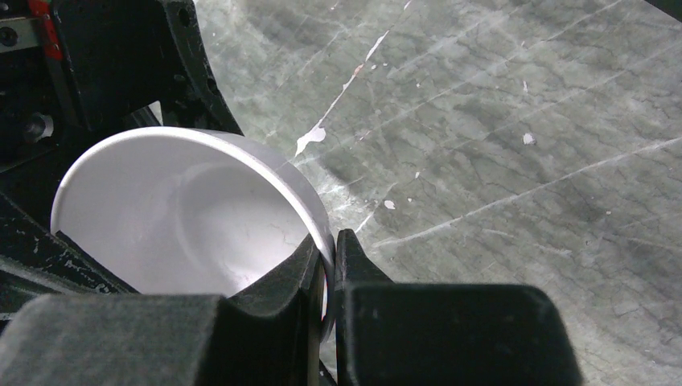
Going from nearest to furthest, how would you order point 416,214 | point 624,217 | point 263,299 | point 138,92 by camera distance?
point 263,299 < point 138,92 < point 624,217 < point 416,214

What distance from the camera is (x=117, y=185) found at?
0.140 metres

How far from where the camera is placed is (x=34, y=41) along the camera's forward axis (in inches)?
4.72

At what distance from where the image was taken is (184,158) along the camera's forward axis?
5.78 inches

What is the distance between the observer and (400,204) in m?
0.239

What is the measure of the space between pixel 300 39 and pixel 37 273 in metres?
0.231

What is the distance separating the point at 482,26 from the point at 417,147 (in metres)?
0.081

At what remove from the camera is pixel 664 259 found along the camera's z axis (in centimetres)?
17.0

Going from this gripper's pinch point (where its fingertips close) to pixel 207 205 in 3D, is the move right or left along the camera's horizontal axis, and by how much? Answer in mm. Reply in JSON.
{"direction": "left", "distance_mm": 62}

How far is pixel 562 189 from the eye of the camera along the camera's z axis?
190mm

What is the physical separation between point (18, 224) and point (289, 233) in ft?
0.308

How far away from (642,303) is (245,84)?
31.2cm

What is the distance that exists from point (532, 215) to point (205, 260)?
0.591ft

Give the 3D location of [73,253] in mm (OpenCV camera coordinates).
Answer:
(-86, 20, 108)

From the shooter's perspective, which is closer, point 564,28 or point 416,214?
point 564,28

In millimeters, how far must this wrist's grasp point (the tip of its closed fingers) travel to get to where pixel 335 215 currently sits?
117

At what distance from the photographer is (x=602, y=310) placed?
7.23 inches

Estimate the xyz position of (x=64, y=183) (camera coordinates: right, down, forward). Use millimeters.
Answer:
(-102, -3, 125)

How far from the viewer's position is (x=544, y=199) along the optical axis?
0.195 m

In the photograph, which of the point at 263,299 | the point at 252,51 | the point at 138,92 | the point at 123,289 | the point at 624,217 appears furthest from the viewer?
the point at 252,51

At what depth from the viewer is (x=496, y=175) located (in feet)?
0.679

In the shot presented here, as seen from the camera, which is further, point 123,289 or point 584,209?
point 584,209

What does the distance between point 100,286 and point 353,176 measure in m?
0.173

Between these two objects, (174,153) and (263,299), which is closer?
(263,299)

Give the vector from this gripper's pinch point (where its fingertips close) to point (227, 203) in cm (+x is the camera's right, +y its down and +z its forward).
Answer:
(-5.2, -1.3, 1.9)

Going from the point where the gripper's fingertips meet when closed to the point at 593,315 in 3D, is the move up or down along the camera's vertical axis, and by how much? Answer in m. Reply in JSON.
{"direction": "down", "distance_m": 0.048}

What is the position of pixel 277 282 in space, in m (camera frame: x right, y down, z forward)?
(-0.017, 0.023, 0.086)
